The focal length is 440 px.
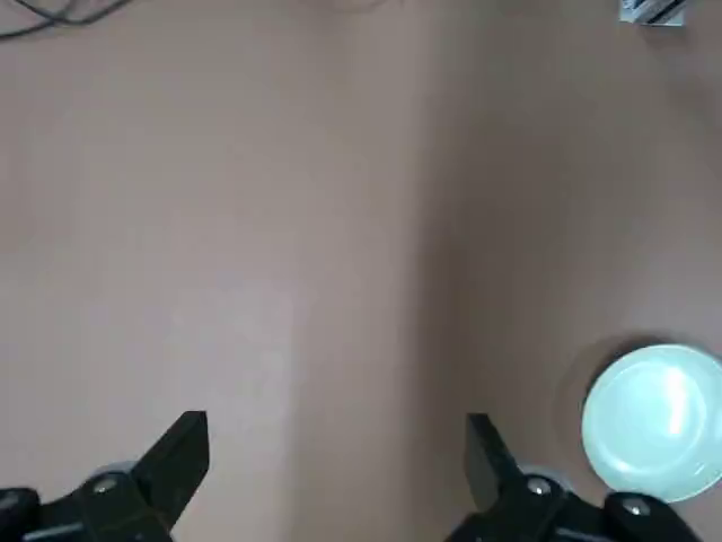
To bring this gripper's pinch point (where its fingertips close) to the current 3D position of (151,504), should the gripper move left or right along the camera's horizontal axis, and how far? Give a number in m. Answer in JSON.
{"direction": "left", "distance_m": 0.043}

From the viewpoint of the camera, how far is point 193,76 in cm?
53.3

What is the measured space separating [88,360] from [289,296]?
0.892 feet

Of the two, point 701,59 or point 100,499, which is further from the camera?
point 701,59

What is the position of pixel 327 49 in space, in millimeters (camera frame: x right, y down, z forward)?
(-43, -278, 531)

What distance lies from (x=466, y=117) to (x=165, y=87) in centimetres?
37.3

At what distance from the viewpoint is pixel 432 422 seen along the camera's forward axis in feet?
1.849

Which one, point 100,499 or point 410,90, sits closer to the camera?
point 100,499

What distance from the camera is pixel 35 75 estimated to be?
53.3 cm

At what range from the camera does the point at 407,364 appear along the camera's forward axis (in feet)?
1.837

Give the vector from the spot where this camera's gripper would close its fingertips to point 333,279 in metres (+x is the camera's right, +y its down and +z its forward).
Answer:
(-0.029, -0.048, 0.396)

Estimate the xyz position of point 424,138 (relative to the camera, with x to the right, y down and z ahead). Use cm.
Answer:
(7.6, -17.2, 54.1)

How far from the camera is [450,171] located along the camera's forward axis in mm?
544

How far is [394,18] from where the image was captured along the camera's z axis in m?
0.530

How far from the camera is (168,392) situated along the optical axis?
560 mm

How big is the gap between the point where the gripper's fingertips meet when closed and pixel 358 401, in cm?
42.1

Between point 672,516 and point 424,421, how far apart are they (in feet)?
1.627

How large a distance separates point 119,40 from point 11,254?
29.9cm

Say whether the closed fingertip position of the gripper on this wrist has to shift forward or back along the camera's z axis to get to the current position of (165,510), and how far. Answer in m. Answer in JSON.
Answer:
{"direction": "back", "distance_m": 0.044}

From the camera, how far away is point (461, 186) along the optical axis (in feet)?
1.790

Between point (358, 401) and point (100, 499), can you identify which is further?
point (358, 401)

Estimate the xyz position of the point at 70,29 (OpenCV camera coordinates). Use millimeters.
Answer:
(-356, -301, 528)

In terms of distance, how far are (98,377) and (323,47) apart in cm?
50.2

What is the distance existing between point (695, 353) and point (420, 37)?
20.64 inches

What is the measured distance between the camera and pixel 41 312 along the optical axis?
21.73 inches
